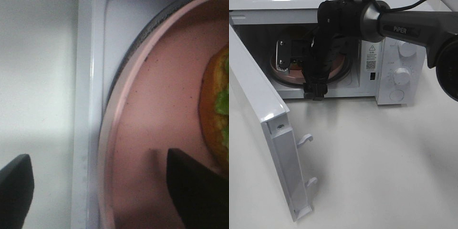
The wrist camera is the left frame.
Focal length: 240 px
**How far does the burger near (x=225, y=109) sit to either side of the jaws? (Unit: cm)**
7 centimeters to the right, more or less.

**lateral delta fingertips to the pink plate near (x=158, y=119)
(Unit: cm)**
4 centimeters to the right, more or less.

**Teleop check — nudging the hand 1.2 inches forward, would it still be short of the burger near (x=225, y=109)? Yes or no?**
no

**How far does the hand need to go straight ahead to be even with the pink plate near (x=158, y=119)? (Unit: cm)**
Approx. 3 centimeters.

